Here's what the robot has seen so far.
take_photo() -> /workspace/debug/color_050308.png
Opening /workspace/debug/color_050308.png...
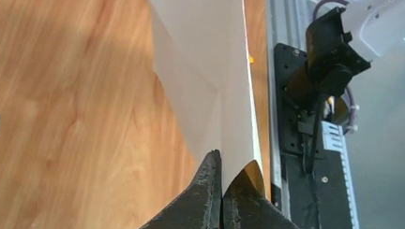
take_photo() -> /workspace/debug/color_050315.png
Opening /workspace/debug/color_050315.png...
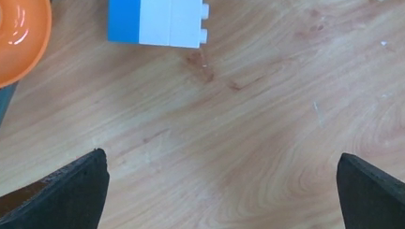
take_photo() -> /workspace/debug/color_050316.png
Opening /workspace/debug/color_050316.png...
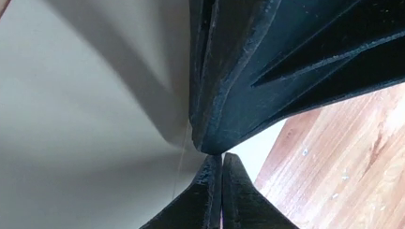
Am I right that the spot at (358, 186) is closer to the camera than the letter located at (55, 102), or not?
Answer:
no
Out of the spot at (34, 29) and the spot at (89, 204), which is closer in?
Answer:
the spot at (34, 29)
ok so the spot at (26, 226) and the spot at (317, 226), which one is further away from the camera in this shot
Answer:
the spot at (317, 226)
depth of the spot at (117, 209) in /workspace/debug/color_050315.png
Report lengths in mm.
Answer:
about 312 mm
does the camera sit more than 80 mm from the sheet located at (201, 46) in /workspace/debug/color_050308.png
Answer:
yes
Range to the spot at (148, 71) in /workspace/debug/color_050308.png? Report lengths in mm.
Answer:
about 528 mm
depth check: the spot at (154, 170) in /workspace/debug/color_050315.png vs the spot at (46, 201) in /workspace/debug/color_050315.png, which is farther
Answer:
the spot at (154, 170) in /workspace/debug/color_050315.png
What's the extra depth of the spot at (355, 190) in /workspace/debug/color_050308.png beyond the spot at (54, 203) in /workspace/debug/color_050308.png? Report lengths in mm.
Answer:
about 163 mm
